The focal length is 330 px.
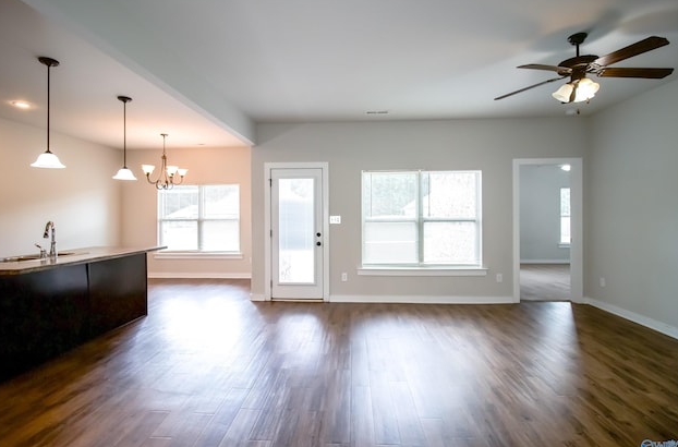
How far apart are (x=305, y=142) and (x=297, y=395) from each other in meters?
3.72

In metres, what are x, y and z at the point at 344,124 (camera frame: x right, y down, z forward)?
(0.09, -1.52, 5.14)

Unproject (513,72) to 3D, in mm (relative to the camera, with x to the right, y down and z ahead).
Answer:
(1770, -1528, 3397)

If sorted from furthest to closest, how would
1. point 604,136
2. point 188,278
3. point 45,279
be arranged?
point 188,278 > point 604,136 > point 45,279

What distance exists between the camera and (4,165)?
4609 mm

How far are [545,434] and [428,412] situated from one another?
680mm

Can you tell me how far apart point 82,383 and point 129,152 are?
5682 millimetres

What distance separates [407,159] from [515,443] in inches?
153

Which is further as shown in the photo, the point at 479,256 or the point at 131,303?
the point at 479,256

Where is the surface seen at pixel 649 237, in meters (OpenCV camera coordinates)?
(3.68, 0.16, 3.98)

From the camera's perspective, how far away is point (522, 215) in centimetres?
920

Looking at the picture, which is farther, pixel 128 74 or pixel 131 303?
pixel 131 303

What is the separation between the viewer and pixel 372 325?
13.1 feet

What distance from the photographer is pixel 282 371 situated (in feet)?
9.26

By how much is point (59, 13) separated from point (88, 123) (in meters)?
3.60

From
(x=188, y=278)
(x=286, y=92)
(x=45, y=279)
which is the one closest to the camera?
(x=45, y=279)

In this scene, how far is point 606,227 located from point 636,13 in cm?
312

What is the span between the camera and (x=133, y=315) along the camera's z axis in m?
4.20

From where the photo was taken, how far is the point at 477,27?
261 centimetres

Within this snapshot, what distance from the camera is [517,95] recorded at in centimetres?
407

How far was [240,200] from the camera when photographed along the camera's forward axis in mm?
7028

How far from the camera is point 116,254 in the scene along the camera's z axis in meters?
3.61
